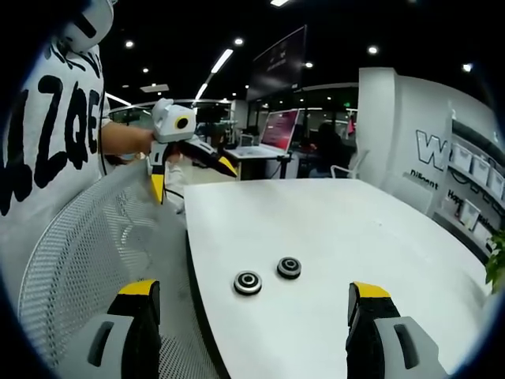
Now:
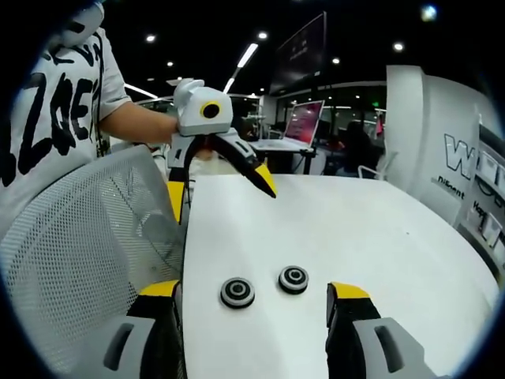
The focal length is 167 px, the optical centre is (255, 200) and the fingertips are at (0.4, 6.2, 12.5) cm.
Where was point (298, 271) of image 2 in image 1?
[292, 260]
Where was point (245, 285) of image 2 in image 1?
[253, 276]
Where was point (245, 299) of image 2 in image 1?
[255, 287]
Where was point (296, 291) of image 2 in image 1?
[292, 276]
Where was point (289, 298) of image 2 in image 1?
[288, 282]
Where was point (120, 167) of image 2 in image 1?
[129, 182]
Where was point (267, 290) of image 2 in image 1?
[269, 277]
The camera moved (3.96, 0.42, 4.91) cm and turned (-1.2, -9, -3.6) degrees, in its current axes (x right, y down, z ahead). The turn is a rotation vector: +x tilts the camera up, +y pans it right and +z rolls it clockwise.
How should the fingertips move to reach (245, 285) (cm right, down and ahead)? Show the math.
Same point in image 1: (253, 276)
Lens distortion: small
Without the rotation = (253, 276) rotated by (1.2, 9, 3.6) degrees = (275, 273)
Parallax in x = 275 - 245 = 30 px
Pixels from centre = 275 - 255 = 20 px
Depth = (focal length * move right - pixels from centre * move ahead) / parallax = (167 * 3.96 - 20 * 4.91) / 30 = (661.32 - 98.2) / 30 = 563.12 / 30 = 18.8 cm
Right of the camera: about -1.3 cm
Down from the camera: about 10.5 cm
From the fingertips = (right, down, depth) - fingertips = (-1.3, 10.5, 18.8) - (0.4, 6.2, 12.5) = (-1.7, 4.3, 6.3) cm
Between the fingers? no
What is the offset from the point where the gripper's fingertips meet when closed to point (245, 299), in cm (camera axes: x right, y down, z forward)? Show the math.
Same point in image 1: (255, 287)
Lens distortion: large, but it has little effect on this depth
Without the rotation = (255, 287) rotated by (1.2, 9, 3.6) degrees = (276, 284)
Parallax in x = 276 - 245 = 31 px
Pixels from centre = 276 - 255 = 21 px
Depth = (focal length * move right - pixels from centre * move ahead) / parallax = (167 * 3.96 - 21 * 4.91) / 31 = (661.32 - 103.11) / 31 = 558.21 / 31 = 18.0 cm
Right of the camera: about -1.2 cm
Down from the camera: about 12.3 cm
From the fingertips = (right, down, depth) - fingertips = (-1.2, 12.3, 18.0) - (0.4, 6.2, 12.5) = (-1.6, 6.1, 5.5) cm
Between the fingers? no
